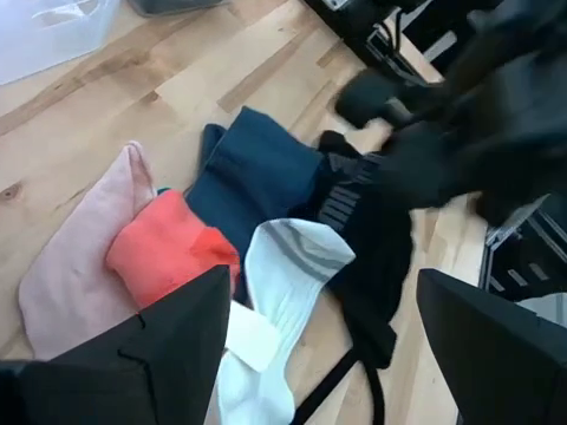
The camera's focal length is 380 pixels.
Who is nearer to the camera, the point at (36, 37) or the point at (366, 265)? the point at (36, 37)
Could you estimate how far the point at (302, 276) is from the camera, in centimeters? 34.4 centimetres
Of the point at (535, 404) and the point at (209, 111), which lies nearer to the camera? the point at (535, 404)
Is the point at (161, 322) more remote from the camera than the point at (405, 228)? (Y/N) N
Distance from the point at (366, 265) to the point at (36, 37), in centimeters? 33.8 centimetres
